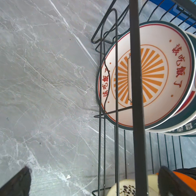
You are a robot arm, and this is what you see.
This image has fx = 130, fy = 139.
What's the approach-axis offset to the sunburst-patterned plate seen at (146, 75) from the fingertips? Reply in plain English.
15.8 centimetres more.
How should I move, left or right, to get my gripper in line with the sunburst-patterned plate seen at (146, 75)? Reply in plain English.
Easy: right.
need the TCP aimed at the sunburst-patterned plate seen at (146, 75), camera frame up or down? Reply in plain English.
Camera frame says up.
